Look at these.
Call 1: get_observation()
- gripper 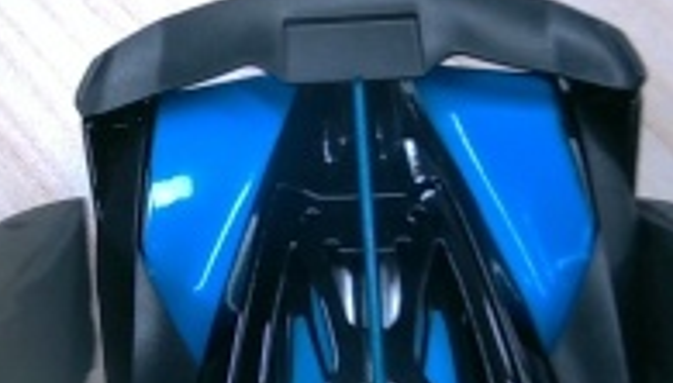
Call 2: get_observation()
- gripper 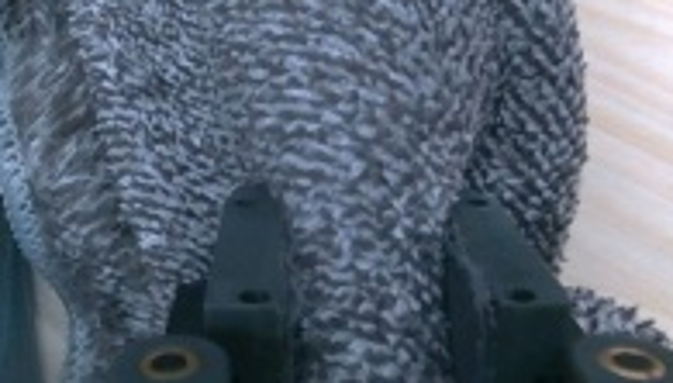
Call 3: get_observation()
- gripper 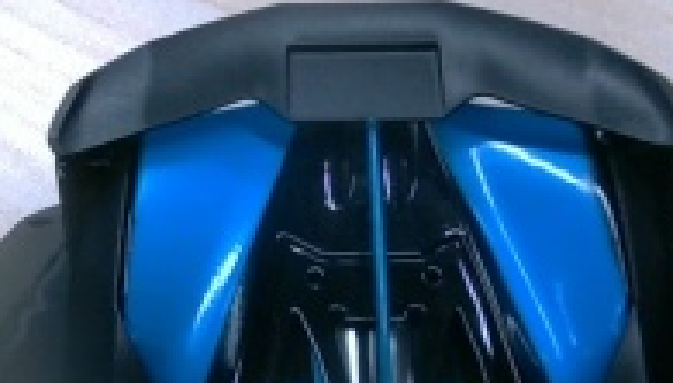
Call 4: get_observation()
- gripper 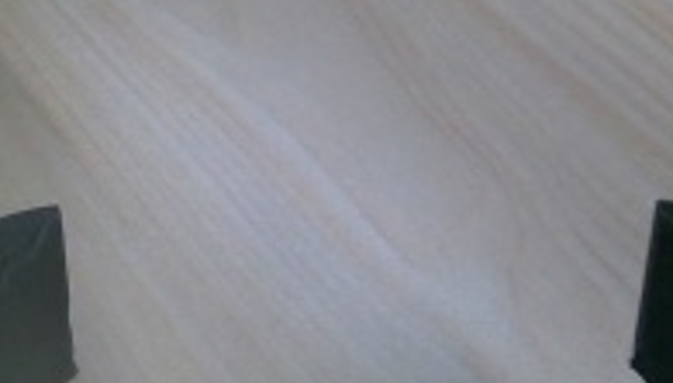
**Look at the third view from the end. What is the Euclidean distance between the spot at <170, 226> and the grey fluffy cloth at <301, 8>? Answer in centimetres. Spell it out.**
Three centimetres.

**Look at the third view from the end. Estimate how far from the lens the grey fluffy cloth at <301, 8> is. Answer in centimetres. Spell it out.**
Ten centimetres.

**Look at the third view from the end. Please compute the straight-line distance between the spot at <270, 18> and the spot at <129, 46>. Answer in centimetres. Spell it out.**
Two centimetres.

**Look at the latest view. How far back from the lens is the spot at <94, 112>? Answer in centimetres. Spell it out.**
Seventeen centimetres.

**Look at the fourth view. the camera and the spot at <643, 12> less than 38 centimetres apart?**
Yes.

